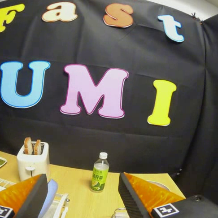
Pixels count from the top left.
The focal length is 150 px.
Measured point to point, the green-labelled bottle at pixel (100, 172) and the white toaster at pixel (33, 161) are 25.2 cm apart.
Weighing pixel (75, 155) against the green-labelled bottle at pixel (100, 172) for camera distance, the nearer is the green-labelled bottle at pixel (100, 172).
From the lens, pixel (14, 79) is about 69.3 cm away.
Pixel (93, 129) and pixel (14, 79) are 55.9 cm apart.
In the real scene, pixel (110, 178) and pixel (75, 155) are separated by 25.2 cm, point to point.
Relative to the camera, the white toaster at pixel (33, 161) sits at a depth of 44.7 cm.
Pixel (93, 129) appears at a camera distance of 78.0 cm.
